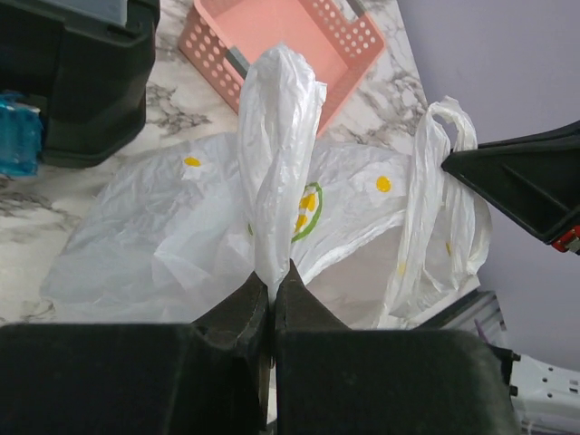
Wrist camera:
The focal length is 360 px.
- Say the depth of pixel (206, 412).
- ~4.5 centimetres
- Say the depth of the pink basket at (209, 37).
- ~40.3 centimetres
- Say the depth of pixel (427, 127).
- ~24.7 centimetres
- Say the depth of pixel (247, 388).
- ~6.0 centimetres
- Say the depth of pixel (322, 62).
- ~60.5 centimetres
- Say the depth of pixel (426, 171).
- ~24.9 centimetres
